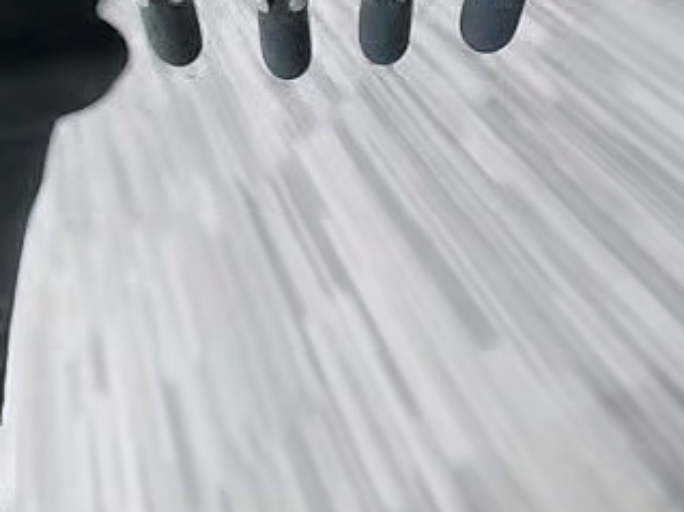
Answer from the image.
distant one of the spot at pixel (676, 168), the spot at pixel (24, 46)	the spot at pixel (676, 168)
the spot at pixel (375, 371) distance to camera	0.826 metres
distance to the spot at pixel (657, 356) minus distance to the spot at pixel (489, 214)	-0.147 metres
